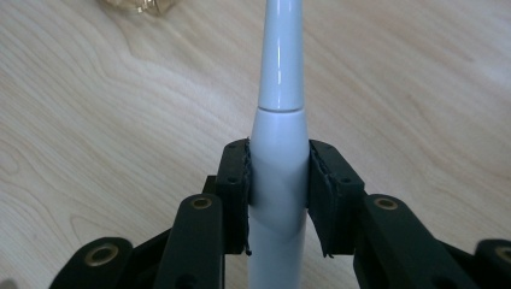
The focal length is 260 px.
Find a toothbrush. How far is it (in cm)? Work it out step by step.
Position in the image: (279, 139)
Edge pixels: (250, 144), (307, 145)
Size in the image = sqrt((307 - 250)^2 + (145 - 144)^2) = 57 px
Real size: about 2.0 cm
Distance from the camera = focal length * real size / size in the image = 260 * 2.0 / 57 = 9.1 cm
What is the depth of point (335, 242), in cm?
7.7
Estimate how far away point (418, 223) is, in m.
0.062
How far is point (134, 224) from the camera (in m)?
0.181
